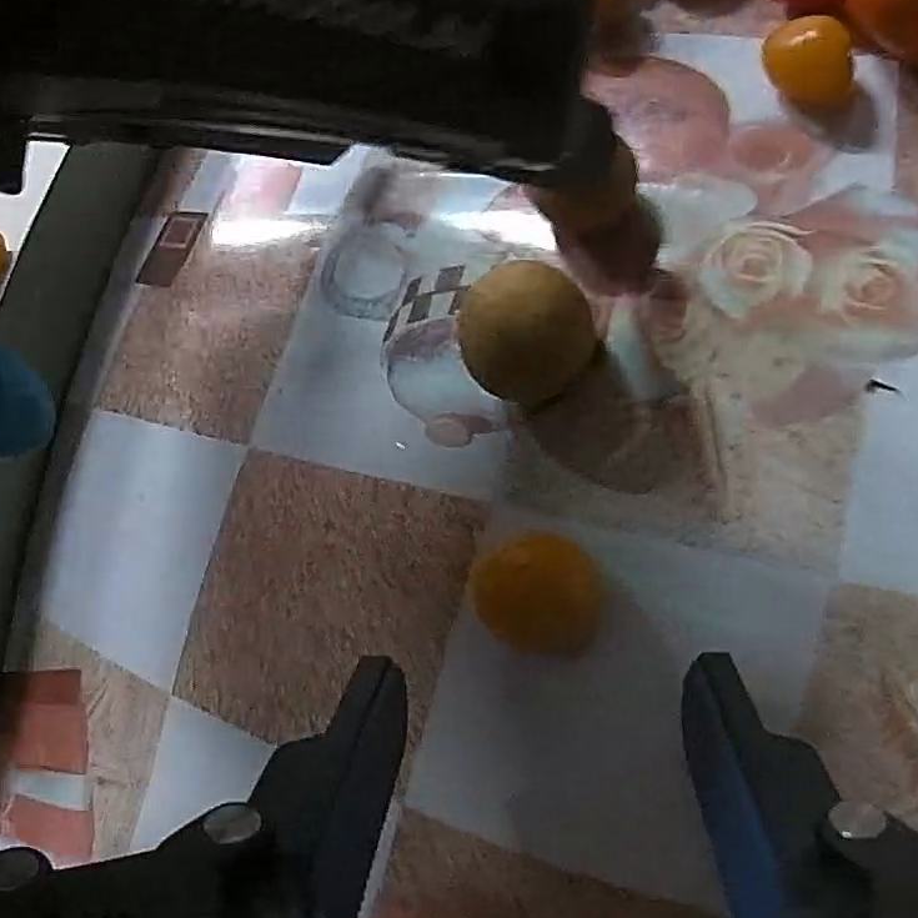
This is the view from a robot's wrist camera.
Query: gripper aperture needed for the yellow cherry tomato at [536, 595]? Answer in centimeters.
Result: 2.4 centimeters.
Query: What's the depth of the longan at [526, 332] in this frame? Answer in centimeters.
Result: 13.4 centimeters.
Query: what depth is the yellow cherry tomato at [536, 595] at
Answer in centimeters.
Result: 12.7 centimeters.
